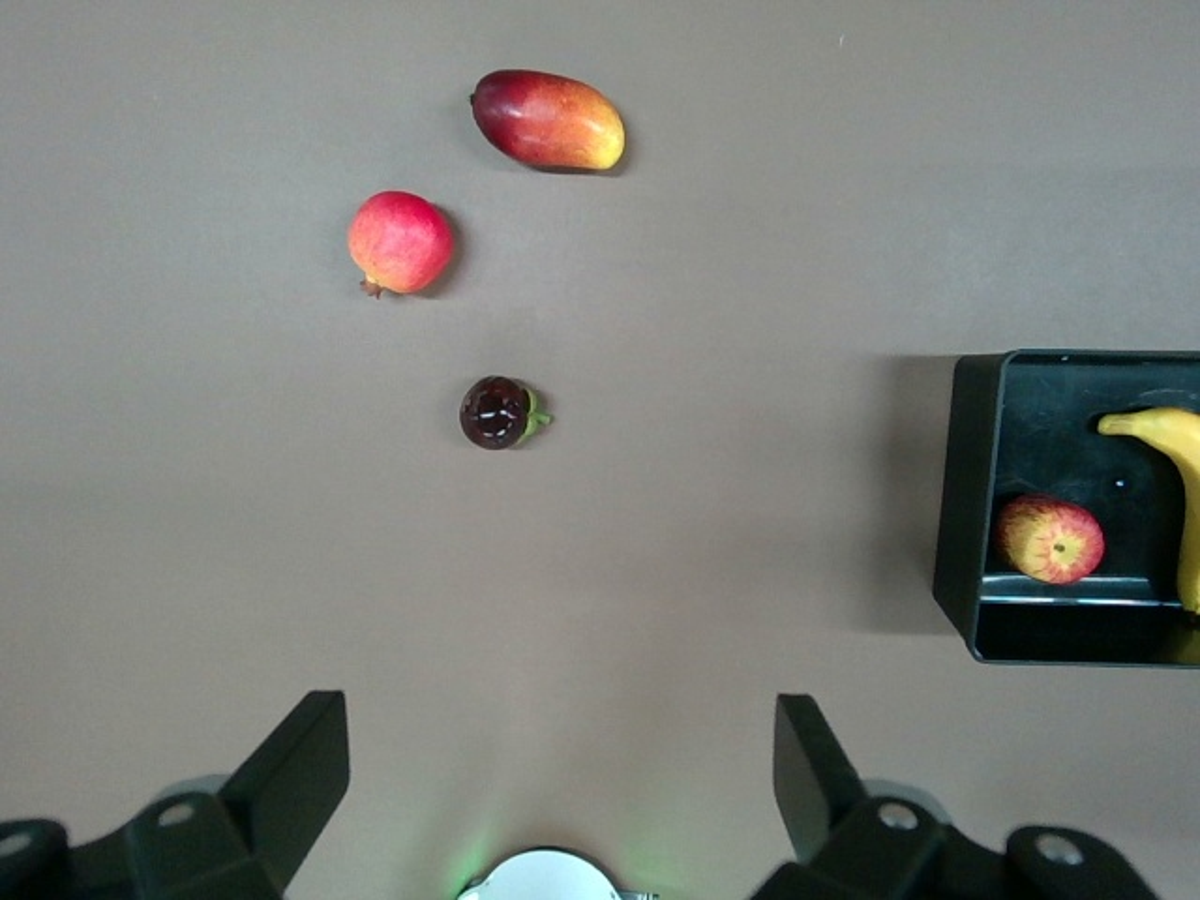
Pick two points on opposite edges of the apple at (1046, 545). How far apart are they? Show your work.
Real size: about 6.8 cm
Edges: (1036, 579), (1062, 499)
Size in pixels = sqrt((1062 - 1036)^2 + (579 - 499)^2) = 84 px
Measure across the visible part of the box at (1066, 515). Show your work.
Real size: about 25.1 cm
Edges: (1066, 351), (1066, 662)
Size in pixels = 662 - 351 = 311 px
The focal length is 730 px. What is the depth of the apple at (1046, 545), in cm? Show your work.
Distance from the camera = focal length * real size / size in pixels = 730 * 6.8 / 84 = 59.1 cm
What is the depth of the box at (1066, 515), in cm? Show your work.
Distance from the camera = focal length * real size / size in pixels = 730 * 25.1 / 311 = 58.9 cm
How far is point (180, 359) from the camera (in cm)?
65.1
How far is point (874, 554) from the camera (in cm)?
65.2
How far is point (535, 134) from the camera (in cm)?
55.1
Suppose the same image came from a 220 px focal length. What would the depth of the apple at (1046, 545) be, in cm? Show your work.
Distance from the camera = focal length * real size / size in pixels = 220 * 6.8 / 84 = 17.8 cm
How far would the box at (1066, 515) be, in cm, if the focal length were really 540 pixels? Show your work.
Distance from the camera = focal length * real size / size in pixels = 540 * 25.1 / 311 = 43.6 cm
